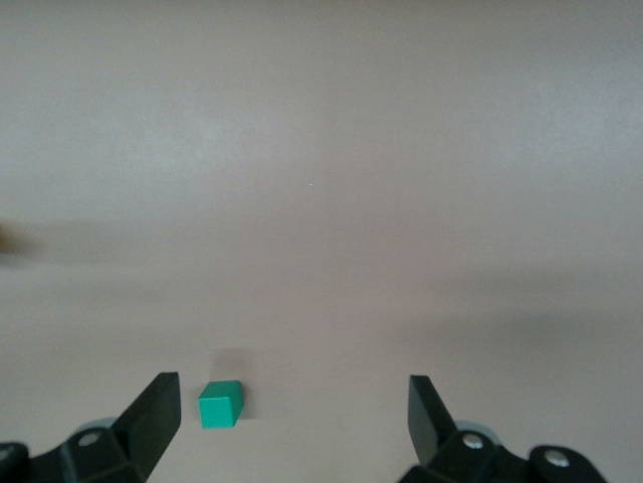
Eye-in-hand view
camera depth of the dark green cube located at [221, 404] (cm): 56
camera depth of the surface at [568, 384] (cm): 58
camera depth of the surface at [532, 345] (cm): 57
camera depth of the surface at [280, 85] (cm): 54
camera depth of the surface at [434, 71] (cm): 53
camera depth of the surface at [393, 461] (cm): 61
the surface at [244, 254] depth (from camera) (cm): 58
